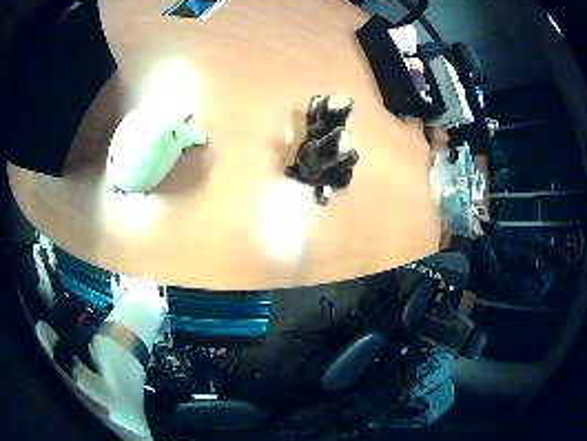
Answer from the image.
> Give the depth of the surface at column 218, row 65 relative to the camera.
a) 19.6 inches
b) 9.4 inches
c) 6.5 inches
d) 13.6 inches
b
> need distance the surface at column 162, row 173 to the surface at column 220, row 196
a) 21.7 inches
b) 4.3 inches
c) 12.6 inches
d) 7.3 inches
b
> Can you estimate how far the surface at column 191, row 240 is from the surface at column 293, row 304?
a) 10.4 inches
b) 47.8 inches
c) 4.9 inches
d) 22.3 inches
b
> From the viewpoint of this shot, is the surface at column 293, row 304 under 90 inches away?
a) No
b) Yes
b
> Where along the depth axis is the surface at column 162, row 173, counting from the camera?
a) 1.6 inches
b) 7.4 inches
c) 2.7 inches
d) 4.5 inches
b
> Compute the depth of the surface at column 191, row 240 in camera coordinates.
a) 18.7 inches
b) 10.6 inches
b
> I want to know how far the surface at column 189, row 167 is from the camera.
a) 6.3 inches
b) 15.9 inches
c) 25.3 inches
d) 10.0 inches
d
